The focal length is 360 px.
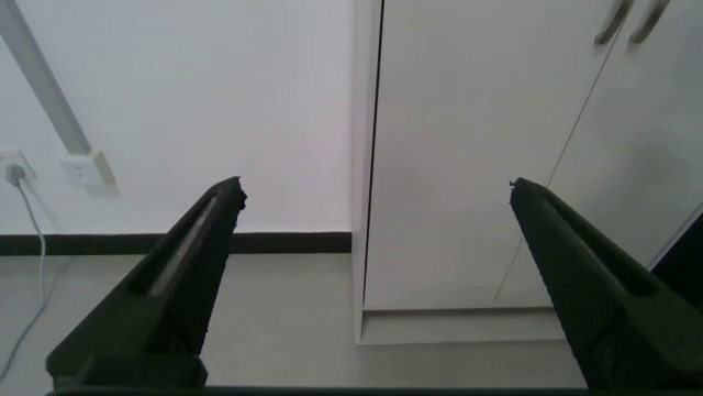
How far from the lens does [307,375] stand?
0.579 meters

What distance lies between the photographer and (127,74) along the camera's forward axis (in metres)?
0.531

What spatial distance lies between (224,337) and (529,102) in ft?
1.908

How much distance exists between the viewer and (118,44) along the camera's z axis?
0.508 m

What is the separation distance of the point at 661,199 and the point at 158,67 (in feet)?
2.270

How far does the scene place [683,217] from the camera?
0.445 m

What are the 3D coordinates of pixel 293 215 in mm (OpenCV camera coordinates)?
(-110, 27, 699)

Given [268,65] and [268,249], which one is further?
[268,249]

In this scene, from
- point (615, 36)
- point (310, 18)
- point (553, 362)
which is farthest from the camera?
point (553, 362)

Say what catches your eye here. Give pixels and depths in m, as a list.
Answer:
- cabinet [471, 164]: 0.382 m

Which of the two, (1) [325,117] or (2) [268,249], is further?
(2) [268,249]

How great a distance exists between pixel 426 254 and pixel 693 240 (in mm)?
348

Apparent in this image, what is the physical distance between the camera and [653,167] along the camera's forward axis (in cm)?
39.7

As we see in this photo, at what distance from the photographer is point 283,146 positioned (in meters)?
0.610

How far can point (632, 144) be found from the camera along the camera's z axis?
0.378m

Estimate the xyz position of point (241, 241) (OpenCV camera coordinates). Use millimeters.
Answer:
(-219, 81, 721)

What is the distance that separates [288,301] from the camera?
0.671m

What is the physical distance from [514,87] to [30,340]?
2.722ft
